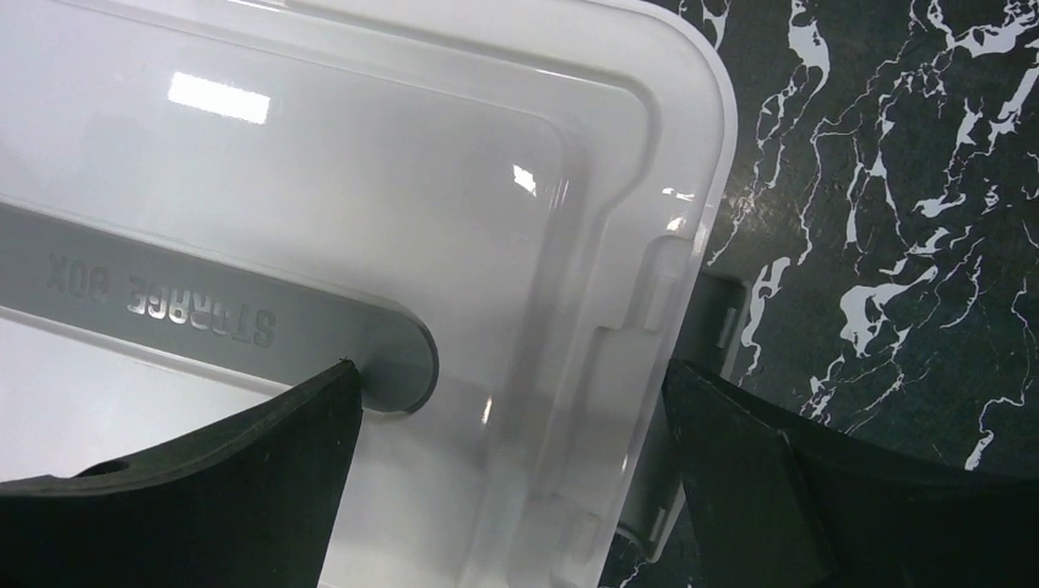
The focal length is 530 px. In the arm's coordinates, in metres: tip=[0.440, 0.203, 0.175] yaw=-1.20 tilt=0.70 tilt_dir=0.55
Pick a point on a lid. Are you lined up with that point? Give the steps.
Lid: at (456, 156)
Going straight down, the gripper lands at: (497, 354)
Offset right in the picture ≈ -0.012 m
Offset up in the picture ≈ 0.057 m
Picture right, in the arm's axes = (cos(yaw), sin(yaw)) = (cos(-1.20), sin(-1.20)) = (0.362, -0.932)
Picture up, in the arm's axes = (-sin(yaw), cos(yaw)) = (0.932, 0.362)
Move = offset right × picture right + offset up × picture up = -0.012 × (0.362, -0.932) + 0.057 × (0.932, 0.362) = (0.049, 0.032) m
Target = tip + move = (0.440, 0.203) + (0.049, 0.032) = (0.489, 0.235) m
Length of the move = √(0.049² + 0.032²) = 0.059 m
Lined up (within 0.02 m)? 0.059 ≥ 0.02, so no
